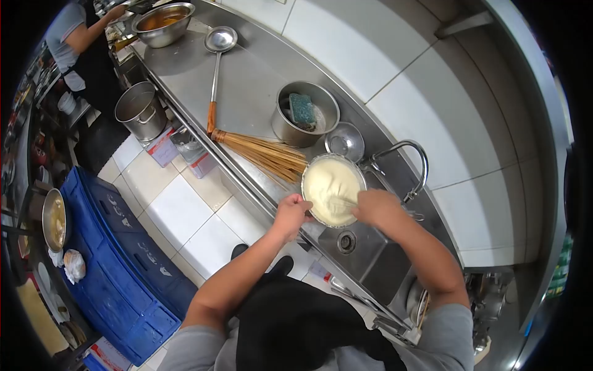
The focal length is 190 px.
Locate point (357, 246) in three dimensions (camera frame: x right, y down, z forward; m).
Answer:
(0.350, 0.288, 0.909)

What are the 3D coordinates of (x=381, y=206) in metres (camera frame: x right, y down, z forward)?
(0.176, 0.030, 0.332)

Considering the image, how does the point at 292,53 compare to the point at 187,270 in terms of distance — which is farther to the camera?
the point at 187,270

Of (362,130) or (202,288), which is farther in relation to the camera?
(362,130)

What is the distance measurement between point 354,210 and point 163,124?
1.08 m

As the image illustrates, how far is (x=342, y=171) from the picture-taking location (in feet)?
1.83

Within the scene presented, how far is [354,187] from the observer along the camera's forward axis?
56.6 cm

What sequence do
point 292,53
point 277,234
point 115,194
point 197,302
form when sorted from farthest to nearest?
point 115,194, point 292,53, point 277,234, point 197,302

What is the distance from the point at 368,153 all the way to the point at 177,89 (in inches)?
28.74

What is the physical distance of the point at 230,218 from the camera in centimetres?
124.5

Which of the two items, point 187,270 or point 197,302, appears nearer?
point 197,302

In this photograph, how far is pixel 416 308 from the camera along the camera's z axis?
0.52m

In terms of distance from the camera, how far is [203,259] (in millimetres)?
1166

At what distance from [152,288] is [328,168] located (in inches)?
35.44

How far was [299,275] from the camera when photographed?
1337 mm

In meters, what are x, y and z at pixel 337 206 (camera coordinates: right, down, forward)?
(0.139, 0.047, 0.543)

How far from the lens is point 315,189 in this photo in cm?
53.2

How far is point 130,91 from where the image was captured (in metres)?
0.61

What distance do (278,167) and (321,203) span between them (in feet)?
0.53

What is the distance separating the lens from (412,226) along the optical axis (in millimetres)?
294

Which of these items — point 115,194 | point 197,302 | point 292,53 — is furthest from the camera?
point 115,194

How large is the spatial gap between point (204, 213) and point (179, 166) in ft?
1.32

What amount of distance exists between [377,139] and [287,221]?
1.396 feet
